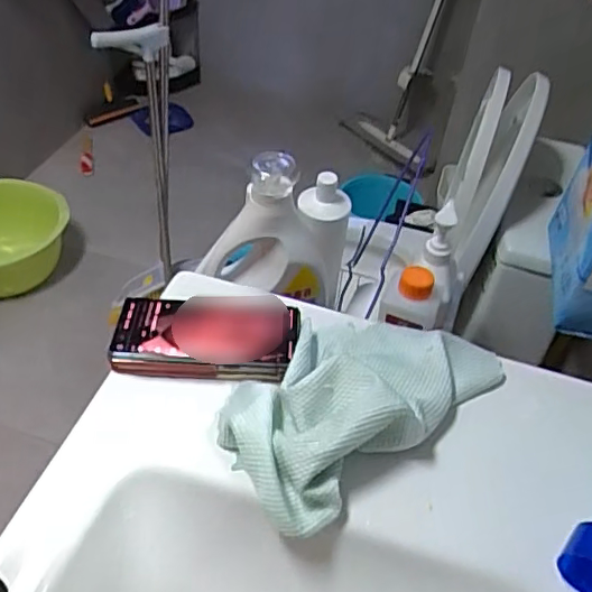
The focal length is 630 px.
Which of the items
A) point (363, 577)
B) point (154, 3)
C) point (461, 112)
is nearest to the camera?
point (363, 577)

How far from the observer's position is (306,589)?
0.484 m

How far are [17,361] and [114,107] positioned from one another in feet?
3.938

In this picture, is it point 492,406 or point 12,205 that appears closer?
point 492,406

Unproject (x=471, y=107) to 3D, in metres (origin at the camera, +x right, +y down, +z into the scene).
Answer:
(0.407, -0.438, 1.454)

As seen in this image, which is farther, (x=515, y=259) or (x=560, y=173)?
(x=560, y=173)

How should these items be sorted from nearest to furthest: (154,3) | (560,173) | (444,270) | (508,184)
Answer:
(444,270), (508,184), (560,173), (154,3)

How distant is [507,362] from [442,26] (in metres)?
1.602

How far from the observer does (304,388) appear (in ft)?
1.571

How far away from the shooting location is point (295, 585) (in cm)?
48.5

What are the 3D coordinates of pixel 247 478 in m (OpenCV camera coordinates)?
(-0.037, 0.140, 0.481)

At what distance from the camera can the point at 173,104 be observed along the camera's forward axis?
2.465m

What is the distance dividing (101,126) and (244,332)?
1.998m

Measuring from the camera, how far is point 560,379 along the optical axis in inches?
22.03

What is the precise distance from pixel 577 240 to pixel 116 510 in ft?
2.021

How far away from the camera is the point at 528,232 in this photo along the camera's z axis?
928 millimetres

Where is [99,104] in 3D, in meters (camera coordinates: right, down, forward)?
(-0.755, -0.734, 2.403)

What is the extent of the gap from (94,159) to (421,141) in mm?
1118

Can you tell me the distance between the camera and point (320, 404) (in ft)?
1.570

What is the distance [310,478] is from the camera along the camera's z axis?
1.454 ft

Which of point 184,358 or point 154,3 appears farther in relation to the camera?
point 154,3

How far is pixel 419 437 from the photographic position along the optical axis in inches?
18.78

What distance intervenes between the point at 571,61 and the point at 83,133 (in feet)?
5.113
